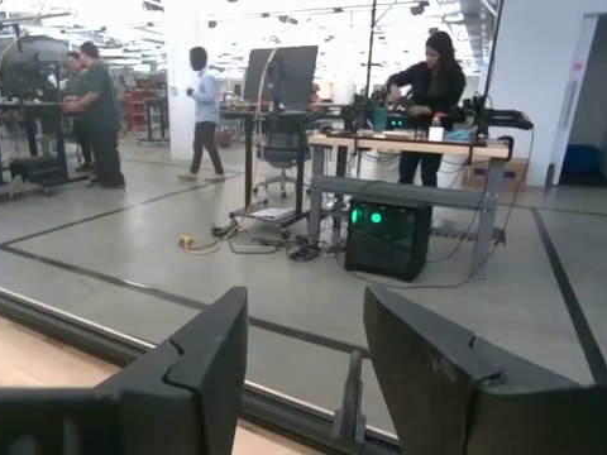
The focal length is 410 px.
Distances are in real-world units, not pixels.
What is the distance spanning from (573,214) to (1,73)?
6193mm

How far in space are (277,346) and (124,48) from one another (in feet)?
16.591

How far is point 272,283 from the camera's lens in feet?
8.430

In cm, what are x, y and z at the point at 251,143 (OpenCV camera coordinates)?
(-46.5, -73.0, 354.1)

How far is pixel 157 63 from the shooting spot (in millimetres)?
5531

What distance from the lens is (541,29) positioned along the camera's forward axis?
17.619 feet

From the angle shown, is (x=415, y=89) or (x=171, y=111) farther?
(x=171, y=111)

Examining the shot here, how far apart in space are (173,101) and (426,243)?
410.5 cm

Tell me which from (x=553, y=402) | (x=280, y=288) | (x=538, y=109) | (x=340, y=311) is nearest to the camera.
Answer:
(x=553, y=402)

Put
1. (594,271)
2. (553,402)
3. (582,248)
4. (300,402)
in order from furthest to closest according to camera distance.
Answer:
(582,248) > (594,271) > (300,402) > (553,402)

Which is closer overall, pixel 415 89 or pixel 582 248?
pixel 415 89

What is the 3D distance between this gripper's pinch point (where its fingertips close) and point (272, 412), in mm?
257

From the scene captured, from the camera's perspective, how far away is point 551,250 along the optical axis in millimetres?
3388

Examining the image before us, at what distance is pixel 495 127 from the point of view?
2858mm

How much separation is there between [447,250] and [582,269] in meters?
0.888

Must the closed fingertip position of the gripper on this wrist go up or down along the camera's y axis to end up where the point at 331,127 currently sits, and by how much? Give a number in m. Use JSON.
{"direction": "up", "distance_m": 0.776}

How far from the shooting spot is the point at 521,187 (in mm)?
5646

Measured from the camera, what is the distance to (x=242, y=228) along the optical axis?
3.517 metres

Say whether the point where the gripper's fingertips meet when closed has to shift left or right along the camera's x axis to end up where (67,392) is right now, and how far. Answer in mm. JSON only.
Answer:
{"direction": "left", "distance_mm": 21}

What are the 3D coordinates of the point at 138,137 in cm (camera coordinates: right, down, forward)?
(-244.9, -133.9, 586.4)

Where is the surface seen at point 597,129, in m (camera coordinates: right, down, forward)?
(3.956, -1.327, 5.889)

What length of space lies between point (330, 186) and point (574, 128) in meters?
4.703

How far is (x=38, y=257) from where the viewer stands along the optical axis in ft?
9.023

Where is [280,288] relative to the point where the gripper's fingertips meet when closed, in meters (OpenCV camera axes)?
(-0.150, 0.354, 2.389)

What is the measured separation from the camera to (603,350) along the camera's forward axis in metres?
2.067

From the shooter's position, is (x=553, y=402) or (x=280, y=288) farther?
(x=280, y=288)

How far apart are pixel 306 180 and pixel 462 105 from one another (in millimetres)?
1384
